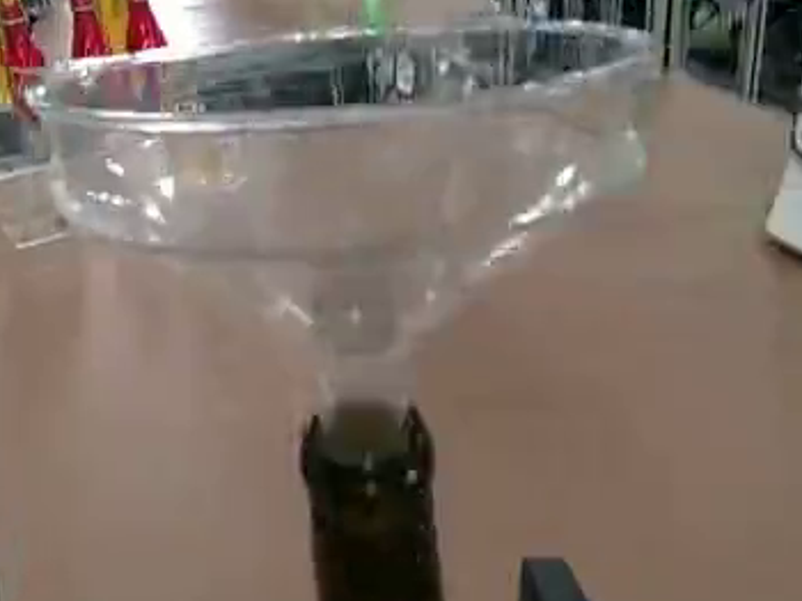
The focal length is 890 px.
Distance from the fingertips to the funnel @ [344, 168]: 71 mm.
